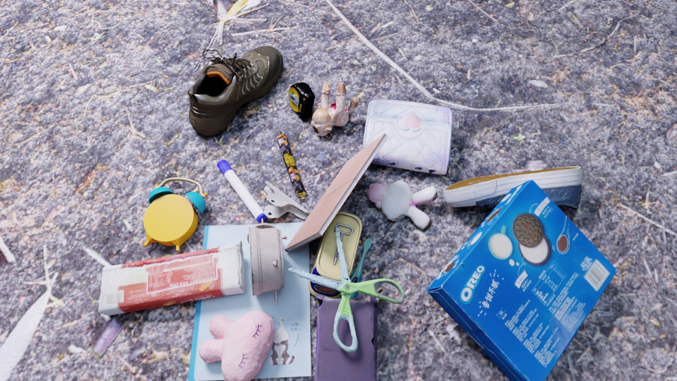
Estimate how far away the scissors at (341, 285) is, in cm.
67.6
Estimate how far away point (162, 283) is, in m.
0.74
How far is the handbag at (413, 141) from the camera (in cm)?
88.7
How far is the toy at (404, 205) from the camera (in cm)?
83.5
